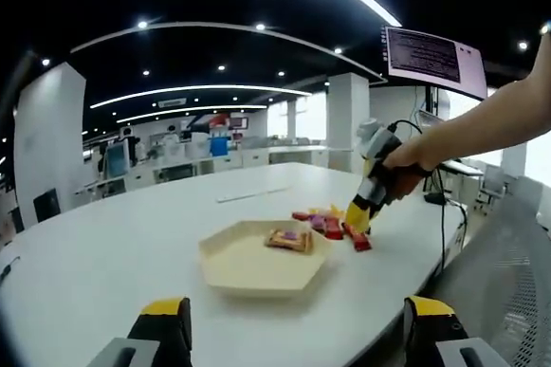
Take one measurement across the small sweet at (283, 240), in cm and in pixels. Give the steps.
Physical size ~ 8.0 cm
Endpoints: (267, 239), (311, 242)
Size in the image = sqrt((311 - 267)**2 + (242 - 239)**2) = 44 px
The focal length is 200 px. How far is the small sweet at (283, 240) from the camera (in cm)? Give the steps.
Distance = focal length * physical size / size in the image = 200 * 8.0 / 44 = 36.4 cm
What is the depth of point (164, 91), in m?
3.534
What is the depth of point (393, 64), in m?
0.676
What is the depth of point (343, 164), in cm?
427.7
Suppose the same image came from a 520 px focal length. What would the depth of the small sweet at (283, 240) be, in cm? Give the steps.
Distance = focal length * physical size / size in the image = 520 * 8.0 / 44 = 94.5 cm
